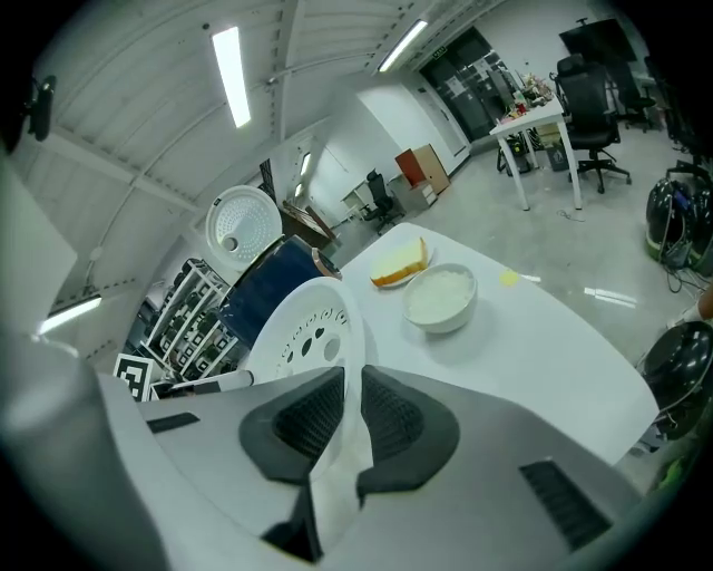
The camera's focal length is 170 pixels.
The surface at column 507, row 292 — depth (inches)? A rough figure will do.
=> 6 inches
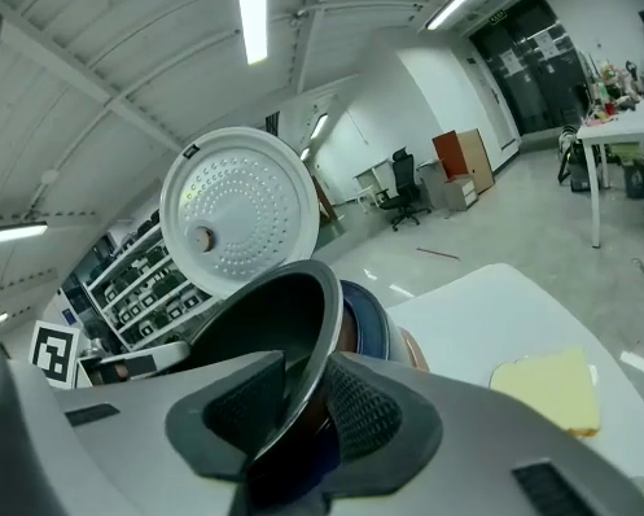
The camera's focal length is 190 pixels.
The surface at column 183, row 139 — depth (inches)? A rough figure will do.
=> 88 inches
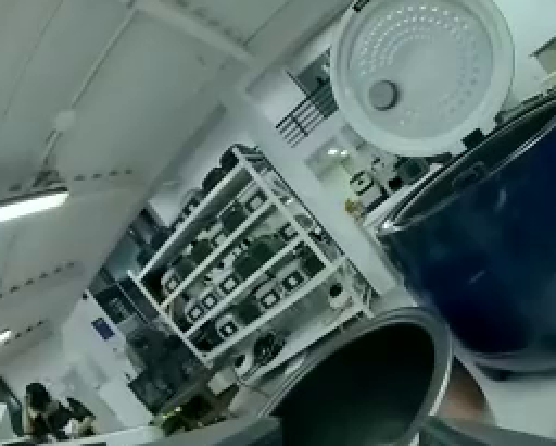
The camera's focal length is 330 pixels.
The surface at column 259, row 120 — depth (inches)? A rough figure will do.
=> 131 inches
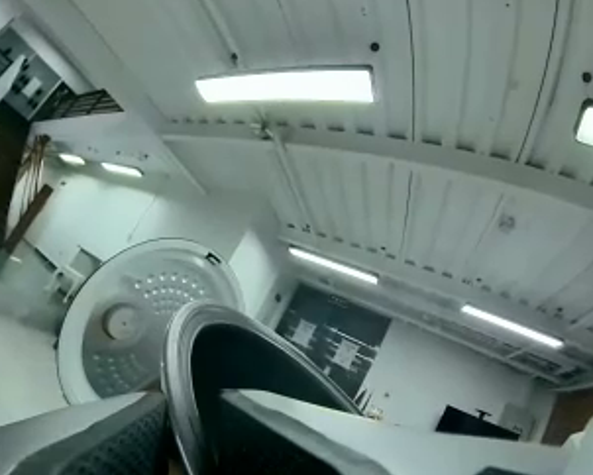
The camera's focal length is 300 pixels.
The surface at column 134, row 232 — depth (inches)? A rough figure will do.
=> 159 inches
